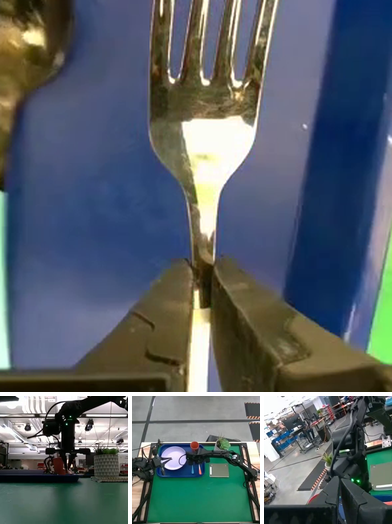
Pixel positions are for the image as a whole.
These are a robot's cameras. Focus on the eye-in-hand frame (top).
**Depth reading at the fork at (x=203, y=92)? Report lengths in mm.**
103

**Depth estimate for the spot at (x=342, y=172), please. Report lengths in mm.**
130

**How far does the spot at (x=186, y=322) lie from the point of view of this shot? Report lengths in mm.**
71

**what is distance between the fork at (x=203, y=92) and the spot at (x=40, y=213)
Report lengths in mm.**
64

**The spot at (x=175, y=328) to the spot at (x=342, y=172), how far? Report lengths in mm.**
82

